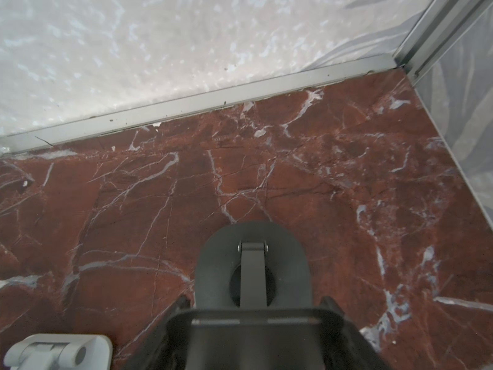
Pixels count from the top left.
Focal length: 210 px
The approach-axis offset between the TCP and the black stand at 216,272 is 1.9 in.
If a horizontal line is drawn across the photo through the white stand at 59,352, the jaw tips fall above it.
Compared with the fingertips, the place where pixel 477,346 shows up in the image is lower.
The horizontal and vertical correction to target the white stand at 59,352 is 4.8 in to the left and 2.4 in down.
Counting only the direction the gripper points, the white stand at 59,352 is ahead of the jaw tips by 0.5 in.
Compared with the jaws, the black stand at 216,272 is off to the left.
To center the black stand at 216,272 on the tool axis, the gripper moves 0.9 in to the left and 1.3 in down.
